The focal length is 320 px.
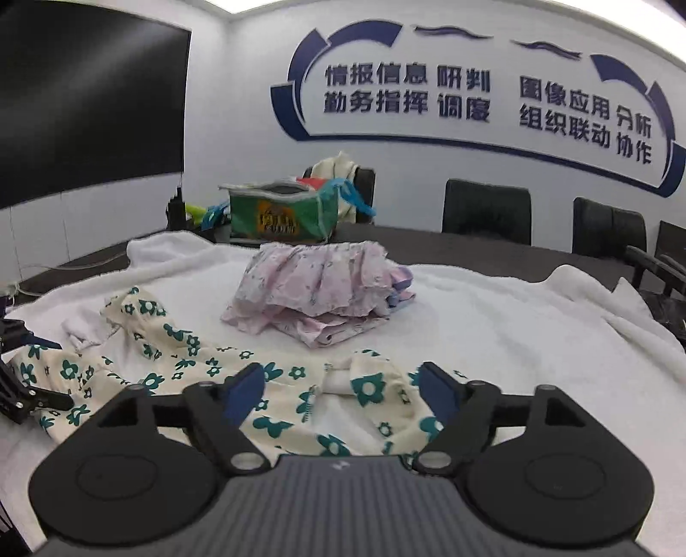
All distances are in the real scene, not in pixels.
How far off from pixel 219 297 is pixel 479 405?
17.75 inches

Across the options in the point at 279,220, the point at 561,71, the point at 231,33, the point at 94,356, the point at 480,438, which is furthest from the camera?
the point at 231,33

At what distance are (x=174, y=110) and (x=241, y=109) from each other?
723 millimetres

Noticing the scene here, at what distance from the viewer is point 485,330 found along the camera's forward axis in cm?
38.6

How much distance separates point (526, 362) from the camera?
312mm

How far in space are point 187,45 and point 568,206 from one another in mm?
3645

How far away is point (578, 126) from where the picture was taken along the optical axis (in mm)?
1838

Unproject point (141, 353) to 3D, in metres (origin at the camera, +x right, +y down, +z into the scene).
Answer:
(-0.227, 0.070, 0.303)

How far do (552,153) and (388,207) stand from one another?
59.95 inches

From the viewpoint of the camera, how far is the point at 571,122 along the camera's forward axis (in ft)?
6.070

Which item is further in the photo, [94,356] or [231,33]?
[231,33]

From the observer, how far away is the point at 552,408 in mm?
73

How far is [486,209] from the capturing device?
1491 millimetres

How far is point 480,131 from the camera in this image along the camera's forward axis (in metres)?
2.160

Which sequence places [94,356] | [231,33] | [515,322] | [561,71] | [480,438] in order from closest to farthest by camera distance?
[480,438], [94,356], [515,322], [561,71], [231,33]

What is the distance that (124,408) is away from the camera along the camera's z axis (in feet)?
0.228

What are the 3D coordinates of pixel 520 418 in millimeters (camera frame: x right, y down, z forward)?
(51, 37, 76)

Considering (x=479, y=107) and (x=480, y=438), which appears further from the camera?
(x=479, y=107)

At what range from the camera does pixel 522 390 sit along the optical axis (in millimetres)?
268

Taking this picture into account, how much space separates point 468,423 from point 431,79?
2.780 m

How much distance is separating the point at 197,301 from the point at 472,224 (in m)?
1.424

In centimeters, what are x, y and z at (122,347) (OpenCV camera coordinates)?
(-25.7, 6.6, 30.4)
